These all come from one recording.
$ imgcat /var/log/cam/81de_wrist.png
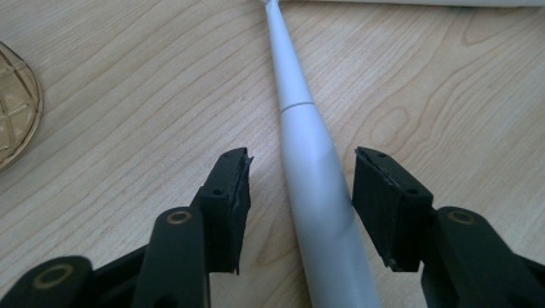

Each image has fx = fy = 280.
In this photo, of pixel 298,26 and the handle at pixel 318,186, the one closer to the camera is the handle at pixel 318,186.
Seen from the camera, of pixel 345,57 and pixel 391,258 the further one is pixel 345,57.
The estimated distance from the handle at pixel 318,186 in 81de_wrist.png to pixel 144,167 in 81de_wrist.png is 82 mm.
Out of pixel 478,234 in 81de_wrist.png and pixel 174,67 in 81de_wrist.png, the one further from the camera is pixel 174,67 in 81de_wrist.png.
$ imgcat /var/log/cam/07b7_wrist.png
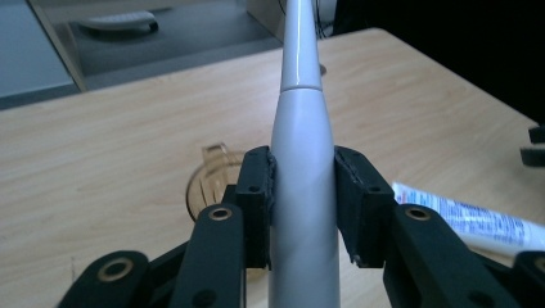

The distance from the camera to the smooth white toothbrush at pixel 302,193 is 91 mm.
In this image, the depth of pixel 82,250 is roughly 267 mm.
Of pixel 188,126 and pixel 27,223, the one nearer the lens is pixel 27,223.
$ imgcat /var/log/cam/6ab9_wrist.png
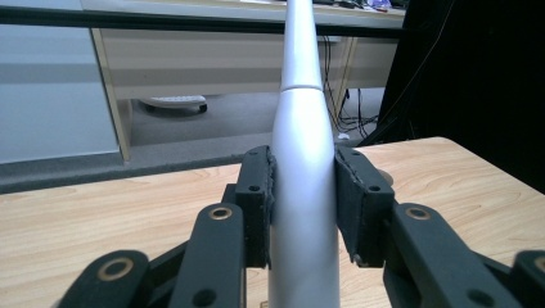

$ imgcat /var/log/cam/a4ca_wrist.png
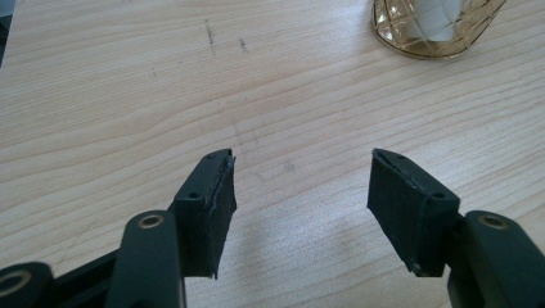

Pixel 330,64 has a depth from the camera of 182 mm.
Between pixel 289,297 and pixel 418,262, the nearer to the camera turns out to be pixel 418,262.
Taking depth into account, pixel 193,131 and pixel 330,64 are 97 mm apart.
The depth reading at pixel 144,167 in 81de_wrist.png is 128 mm.
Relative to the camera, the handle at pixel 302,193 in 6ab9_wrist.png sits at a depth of 93 mm.
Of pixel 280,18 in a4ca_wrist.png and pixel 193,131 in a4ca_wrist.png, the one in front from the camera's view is pixel 193,131 in a4ca_wrist.png.
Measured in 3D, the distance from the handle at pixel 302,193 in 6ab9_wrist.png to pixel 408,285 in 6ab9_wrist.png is 40 mm.
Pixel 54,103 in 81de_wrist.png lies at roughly 134 mm from the camera.
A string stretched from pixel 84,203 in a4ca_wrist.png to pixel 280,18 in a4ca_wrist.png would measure 177 mm.
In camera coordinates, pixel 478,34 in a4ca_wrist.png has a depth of 171 mm.
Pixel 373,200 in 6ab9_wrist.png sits 74 mm from the camera.
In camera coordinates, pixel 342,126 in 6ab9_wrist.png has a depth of 1895 mm.
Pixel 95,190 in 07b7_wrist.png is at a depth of 310 mm.
